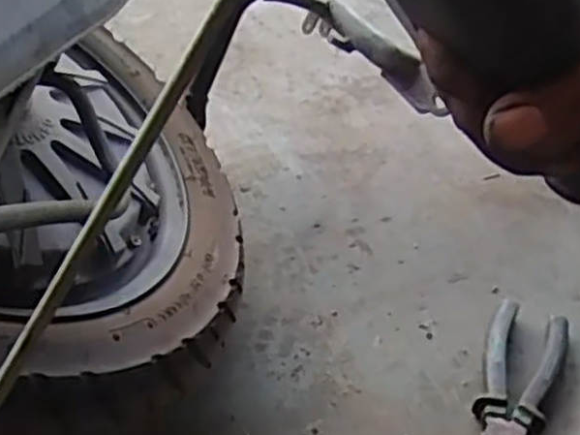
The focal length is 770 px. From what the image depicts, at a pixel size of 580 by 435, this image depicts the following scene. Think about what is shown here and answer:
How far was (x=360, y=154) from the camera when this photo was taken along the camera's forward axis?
78.1 cm

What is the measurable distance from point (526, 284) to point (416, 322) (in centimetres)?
10.6

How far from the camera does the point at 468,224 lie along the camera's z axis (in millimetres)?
722

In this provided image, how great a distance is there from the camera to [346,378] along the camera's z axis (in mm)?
588

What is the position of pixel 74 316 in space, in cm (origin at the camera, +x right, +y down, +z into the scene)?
(-12.5, 5.7, 43.7)

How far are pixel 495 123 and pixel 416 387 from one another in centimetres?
37.9

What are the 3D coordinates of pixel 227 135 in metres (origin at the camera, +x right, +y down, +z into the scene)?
(-0.067, -0.085, 0.804)

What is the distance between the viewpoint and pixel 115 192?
0.167 m

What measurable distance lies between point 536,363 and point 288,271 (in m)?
0.210

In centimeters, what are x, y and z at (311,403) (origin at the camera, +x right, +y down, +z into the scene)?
(1.5, 13.7, 57.1)

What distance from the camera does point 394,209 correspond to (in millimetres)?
729

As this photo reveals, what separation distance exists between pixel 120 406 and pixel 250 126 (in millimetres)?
445

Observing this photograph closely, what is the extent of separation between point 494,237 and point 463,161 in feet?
0.337

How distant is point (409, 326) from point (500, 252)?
12.3 cm

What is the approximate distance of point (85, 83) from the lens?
0.586 metres

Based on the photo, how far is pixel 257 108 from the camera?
83.6 cm

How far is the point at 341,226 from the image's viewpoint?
708 mm

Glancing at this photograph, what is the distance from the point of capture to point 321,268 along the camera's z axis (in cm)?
66.9
